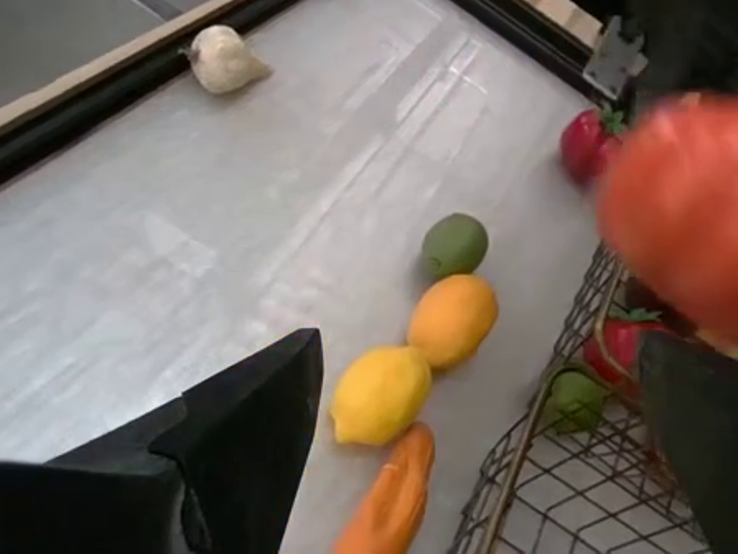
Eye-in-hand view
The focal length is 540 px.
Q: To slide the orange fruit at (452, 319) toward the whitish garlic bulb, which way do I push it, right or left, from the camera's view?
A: Left
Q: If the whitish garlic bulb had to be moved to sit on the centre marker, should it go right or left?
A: Right
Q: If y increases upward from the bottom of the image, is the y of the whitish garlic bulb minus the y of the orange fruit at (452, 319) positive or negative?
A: Positive
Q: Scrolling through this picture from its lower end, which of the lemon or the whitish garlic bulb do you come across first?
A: The lemon
